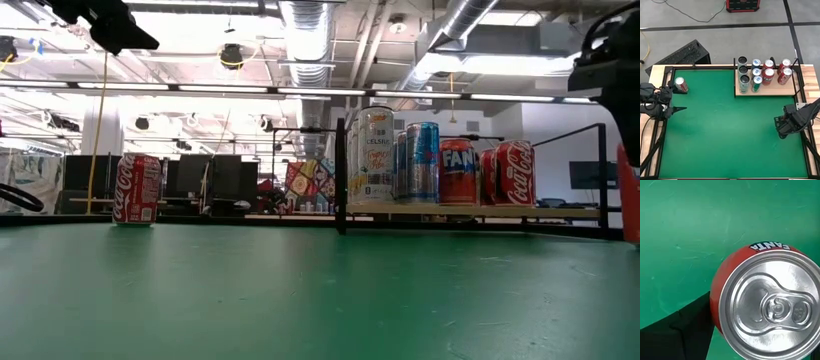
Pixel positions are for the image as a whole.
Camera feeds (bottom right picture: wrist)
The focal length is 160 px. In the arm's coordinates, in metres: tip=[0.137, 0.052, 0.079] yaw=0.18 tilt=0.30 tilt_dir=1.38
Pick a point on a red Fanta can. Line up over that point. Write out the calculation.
Red Fanta can: at (771, 307)
Where the gripper would land: (766, 298)
Offset right in the picture ≈ -0.005 m (as if seen from straight overhead; perspective puts the point's pixel right of the landing spot)
Offset up in the picture ≈ 0.004 m
Picture right, in the arm's axes = (cos(yaw), sin(yaw)) = (cos(0.18), sin(0.18)) = (0.984, 0.179)
Picture up, in the arm's axes = (-sin(yaw), cos(yaw)) = (-0.179, 0.984)
Move = offset right * picture right + offset up * picture up = -0.005 * (0.984, 0.179) + 0.004 * (-0.179, 0.984) = (-0.006, 0.003) m
New position = tip + move = (0.137, 0.052) + (-0.006, 0.003) = (0.131, 0.055) m
Distance to move = sqrt((-0.006)^2 + 0.003^2) = 0.007 m
Lined up before moving (within 0.02 m)? 0.007 < 0.02, so yes
